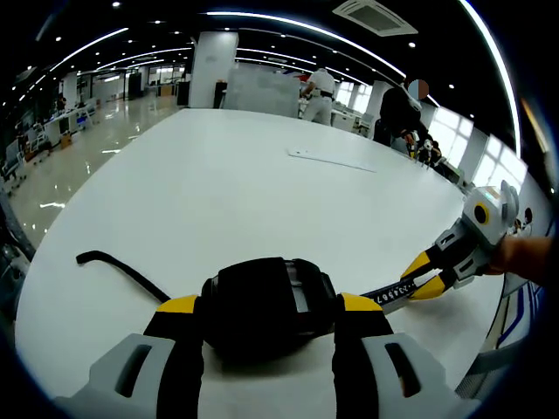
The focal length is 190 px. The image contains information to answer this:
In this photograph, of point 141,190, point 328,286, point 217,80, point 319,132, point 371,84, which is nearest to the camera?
point 328,286

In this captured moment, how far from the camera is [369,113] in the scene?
4.54m

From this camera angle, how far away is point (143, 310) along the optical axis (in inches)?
4.59

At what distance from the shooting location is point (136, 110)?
3332mm

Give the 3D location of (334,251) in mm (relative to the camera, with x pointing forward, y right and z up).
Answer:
(225, 75, -50)

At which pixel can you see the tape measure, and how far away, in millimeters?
[262,301], 80 millimeters

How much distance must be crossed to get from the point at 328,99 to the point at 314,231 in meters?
2.55

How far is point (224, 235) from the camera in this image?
21.0cm

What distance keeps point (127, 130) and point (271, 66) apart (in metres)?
4.89

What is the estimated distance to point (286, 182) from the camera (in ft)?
1.11

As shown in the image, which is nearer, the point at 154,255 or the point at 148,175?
the point at 154,255

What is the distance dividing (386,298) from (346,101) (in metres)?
6.88

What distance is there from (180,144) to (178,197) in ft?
0.78

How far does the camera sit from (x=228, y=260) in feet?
0.61

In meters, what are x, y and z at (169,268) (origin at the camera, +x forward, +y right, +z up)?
(0.159, -0.107, -0.056)

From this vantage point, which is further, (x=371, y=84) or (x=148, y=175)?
(x=371, y=84)

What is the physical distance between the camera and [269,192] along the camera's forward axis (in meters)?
0.30

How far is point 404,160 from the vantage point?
0.96 metres
